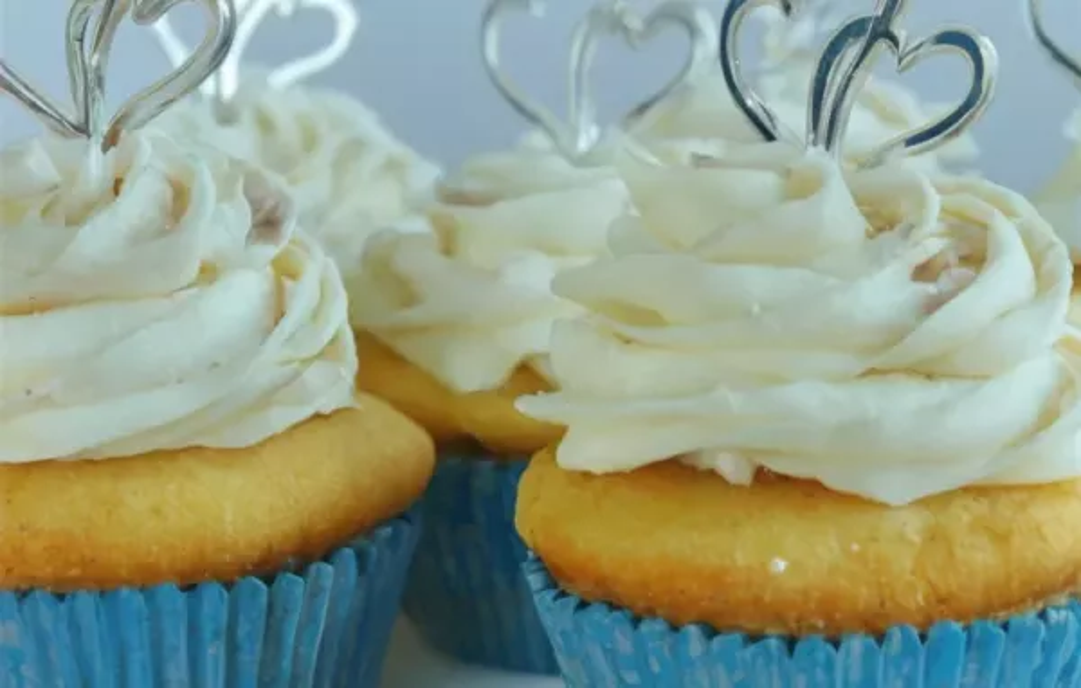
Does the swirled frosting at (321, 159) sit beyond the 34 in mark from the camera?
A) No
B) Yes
A) No
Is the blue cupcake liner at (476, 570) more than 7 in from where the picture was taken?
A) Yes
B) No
A) Yes
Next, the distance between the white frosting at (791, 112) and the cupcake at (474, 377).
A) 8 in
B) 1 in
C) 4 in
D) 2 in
C) 4 in
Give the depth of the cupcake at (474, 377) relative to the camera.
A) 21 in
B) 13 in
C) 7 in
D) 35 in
B) 13 in
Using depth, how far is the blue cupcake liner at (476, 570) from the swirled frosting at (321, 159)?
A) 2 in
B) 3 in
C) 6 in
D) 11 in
B) 3 in
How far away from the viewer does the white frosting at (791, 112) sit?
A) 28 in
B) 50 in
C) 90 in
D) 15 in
D) 15 in
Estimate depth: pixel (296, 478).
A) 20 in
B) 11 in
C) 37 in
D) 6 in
B) 11 in
